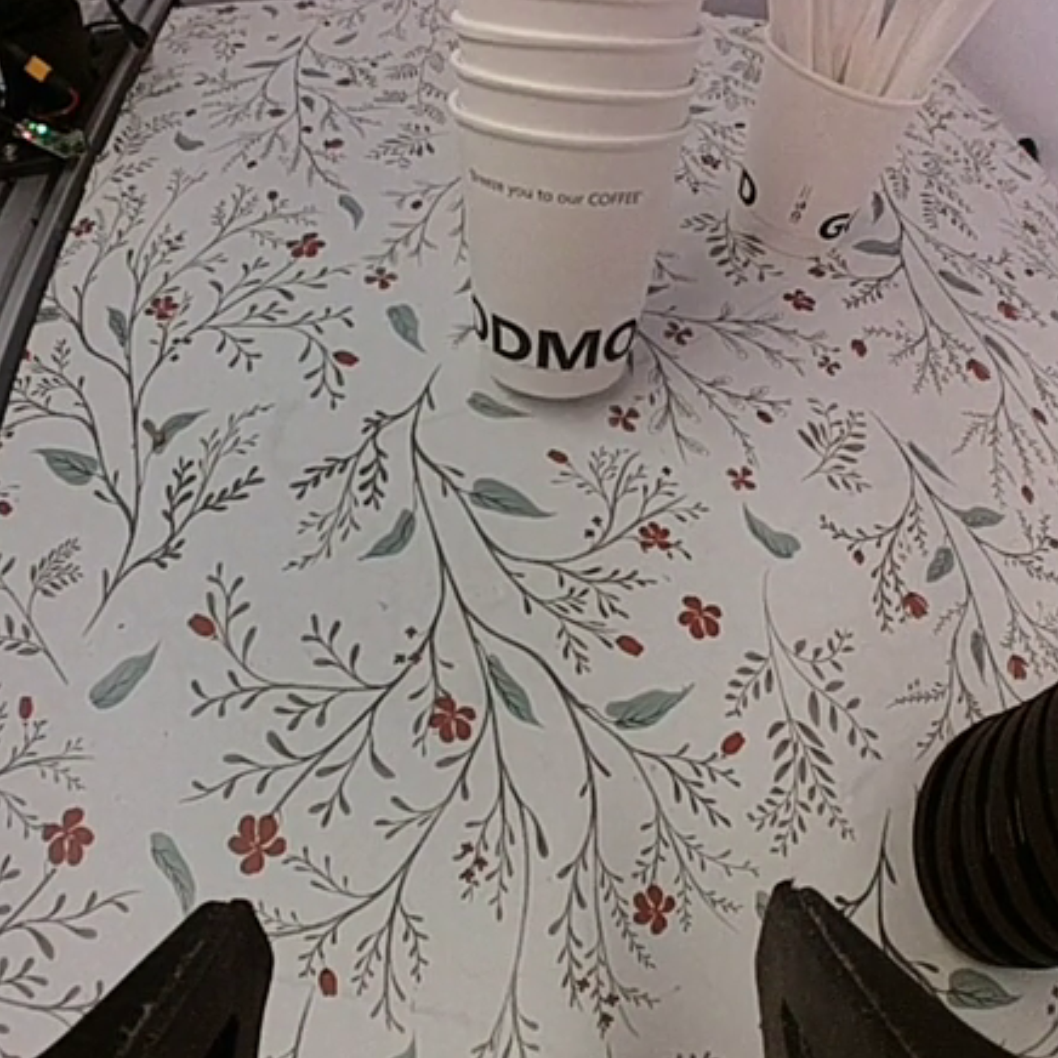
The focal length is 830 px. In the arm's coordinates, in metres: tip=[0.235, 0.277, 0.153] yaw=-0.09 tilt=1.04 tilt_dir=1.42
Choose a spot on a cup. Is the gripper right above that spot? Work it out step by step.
Cup: pixel (566, 209)
Where the gripper would land: (456, 981)
Offset right in the image ≈ 0.029 m
Offset up in the image ≈ 0.221 m
Image right, in the arm's axes = (cos(yaw), sin(yaw)) = (cos(-0.09), sin(-0.09)) = (0.996, -0.090)
Image up, in the arm's axes = (-sin(yaw), cos(yaw)) = (0.090, 0.996)
Move = offset right * image right + offset up * image up = 0.029 * (0.996, -0.090) + 0.221 * (0.090, 0.996) = (0.049, 0.218) m
Target = tip + move = (0.235, 0.277) + (0.049, 0.218) = (0.284, 0.495) m
Distance to move = sqrt(0.049^2 + 0.218^2) = 0.223 m
Lined up (within 0.02 m)? 0.223 >= 0.02, so no
